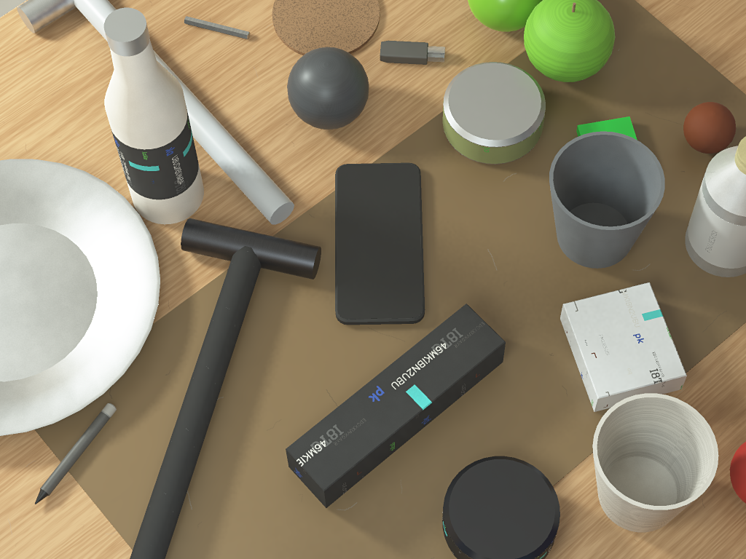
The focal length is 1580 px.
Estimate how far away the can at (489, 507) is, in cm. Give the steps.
True size ~ 8.4 cm
Edges: (443, 507), (559, 507)
Apparent size = 559 - 443 = 116 px
Distance from the camera = focal length * true size / apparent size = 1580 * 8.4 / 116 = 114.4 cm
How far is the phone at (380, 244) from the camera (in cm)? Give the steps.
True size ~ 7.1 cm
Edges: (335, 244), (422, 244)
Apparent size = 422 - 335 = 87 px
Distance from the camera = focal length * true size / apparent size = 1580 * 7.1 / 87 = 128.9 cm
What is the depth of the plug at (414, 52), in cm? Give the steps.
True size ~ 5.5 cm
Edges: (380, 51), (444, 54)
Apparent size = sqrt((444 - 380)**2 + (54 - 51)**2) = 64 px
Distance from the camera = focal length * true size / apparent size = 1580 * 5.5 / 64 = 135.8 cm
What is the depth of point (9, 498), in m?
1.193
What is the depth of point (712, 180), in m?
1.191
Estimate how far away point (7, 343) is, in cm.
124.7
